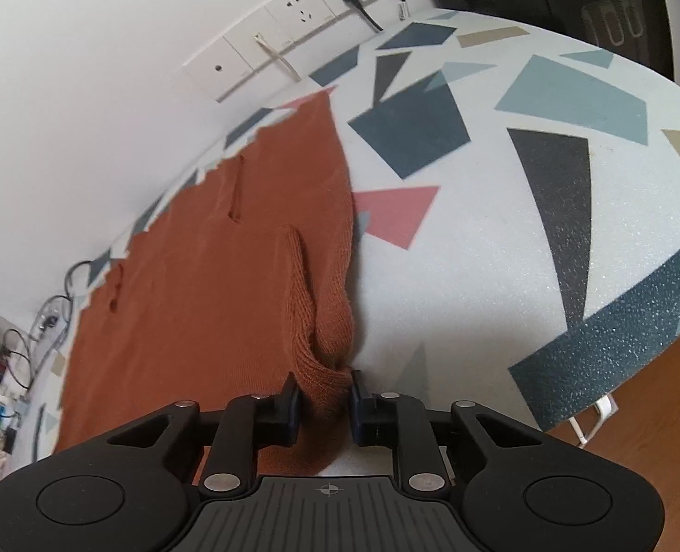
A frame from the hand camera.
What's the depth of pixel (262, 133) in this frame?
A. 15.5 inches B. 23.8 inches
A.
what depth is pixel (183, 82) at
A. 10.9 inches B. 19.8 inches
B.
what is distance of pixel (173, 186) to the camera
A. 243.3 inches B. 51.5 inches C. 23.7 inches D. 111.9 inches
C.
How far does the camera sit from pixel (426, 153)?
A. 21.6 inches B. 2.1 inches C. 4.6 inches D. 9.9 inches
D.
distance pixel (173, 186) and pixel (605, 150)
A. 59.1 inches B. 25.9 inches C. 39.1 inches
B.
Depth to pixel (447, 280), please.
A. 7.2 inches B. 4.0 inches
A.
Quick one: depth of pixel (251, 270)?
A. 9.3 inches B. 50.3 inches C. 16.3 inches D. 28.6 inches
A.
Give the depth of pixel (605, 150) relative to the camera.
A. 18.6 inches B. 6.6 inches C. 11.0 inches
B.
